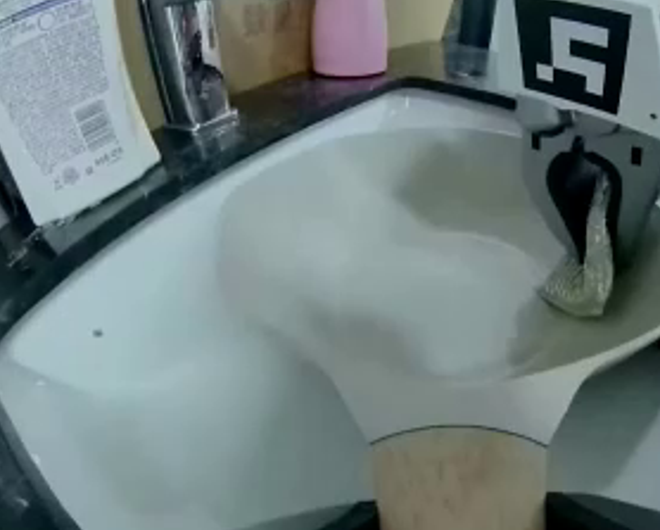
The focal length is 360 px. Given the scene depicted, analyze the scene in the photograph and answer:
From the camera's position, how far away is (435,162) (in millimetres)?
328

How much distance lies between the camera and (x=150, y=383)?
215 millimetres

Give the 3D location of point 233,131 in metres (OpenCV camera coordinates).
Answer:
(-0.077, -0.103, 0.291)

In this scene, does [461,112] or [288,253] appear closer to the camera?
[288,253]

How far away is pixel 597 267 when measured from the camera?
0.195 meters

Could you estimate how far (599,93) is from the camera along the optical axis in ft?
0.417

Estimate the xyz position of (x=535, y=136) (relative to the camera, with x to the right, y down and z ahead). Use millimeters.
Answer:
(126, -89, 205)

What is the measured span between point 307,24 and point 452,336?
1.213 ft

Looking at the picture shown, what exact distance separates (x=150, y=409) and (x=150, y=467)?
35 millimetres

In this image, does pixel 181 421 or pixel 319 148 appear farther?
pixel 319 148

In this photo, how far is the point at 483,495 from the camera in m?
0.076

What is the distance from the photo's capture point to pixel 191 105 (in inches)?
11.23

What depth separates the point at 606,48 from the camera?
0.110m

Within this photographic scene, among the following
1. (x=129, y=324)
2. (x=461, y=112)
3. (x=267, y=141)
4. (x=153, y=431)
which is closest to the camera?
(x=153, y=431)

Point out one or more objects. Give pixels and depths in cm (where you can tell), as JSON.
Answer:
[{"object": "pan", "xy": [381, 243], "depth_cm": 31.8}, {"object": "sink", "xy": [108, 421]}]

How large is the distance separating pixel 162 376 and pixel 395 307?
16.5 centimetres

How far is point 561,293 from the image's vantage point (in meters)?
0.227

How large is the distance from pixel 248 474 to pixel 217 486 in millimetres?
17
